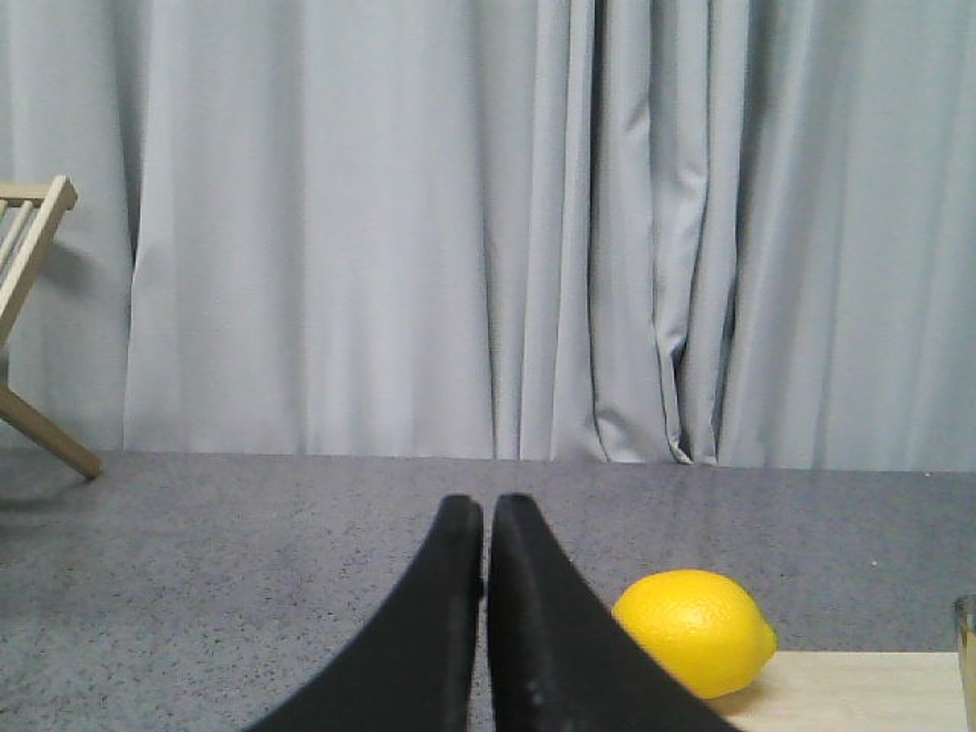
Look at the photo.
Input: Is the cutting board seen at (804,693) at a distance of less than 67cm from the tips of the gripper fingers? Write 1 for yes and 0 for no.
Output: 1
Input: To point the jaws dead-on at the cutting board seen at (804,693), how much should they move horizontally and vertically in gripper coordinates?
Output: right 18.4cm, down 27.1cm
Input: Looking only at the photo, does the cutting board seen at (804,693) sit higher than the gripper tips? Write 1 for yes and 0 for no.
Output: 0
